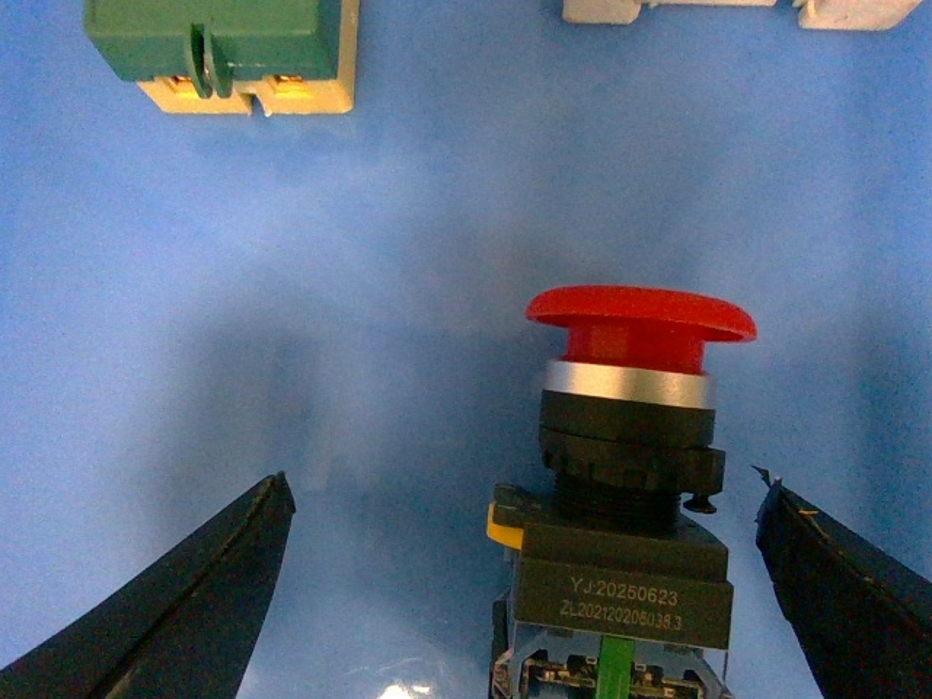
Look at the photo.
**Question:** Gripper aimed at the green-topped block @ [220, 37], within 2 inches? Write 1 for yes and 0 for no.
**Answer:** 0

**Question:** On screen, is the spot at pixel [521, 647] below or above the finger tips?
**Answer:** Below

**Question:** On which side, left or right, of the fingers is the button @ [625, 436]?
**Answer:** Right

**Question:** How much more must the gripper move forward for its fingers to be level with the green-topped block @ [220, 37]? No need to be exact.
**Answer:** Approximately 4 centimeters

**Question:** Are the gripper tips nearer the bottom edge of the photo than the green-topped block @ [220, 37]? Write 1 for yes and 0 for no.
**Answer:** 1

